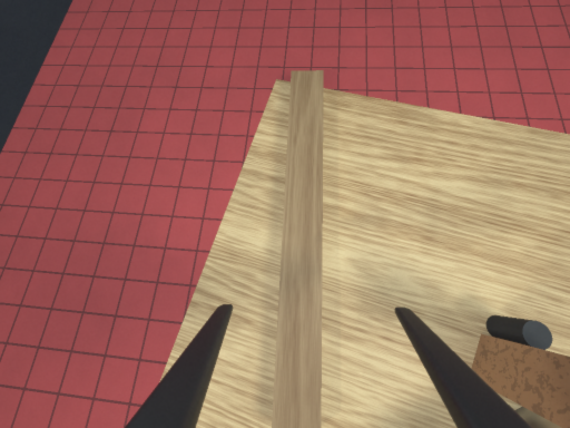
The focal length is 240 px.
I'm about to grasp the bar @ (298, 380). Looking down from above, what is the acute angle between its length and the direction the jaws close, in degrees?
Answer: Around 88°.
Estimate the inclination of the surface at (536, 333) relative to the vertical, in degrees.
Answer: Around 90°.
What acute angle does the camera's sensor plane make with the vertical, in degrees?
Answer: Around 73°.
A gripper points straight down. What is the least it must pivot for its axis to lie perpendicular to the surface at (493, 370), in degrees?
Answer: Around 90°.
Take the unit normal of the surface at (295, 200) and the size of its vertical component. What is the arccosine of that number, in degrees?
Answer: Around 0°.
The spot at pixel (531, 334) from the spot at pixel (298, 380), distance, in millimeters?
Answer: Around 129 mm.
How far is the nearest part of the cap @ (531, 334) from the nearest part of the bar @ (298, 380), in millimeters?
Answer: Around 106 mm.
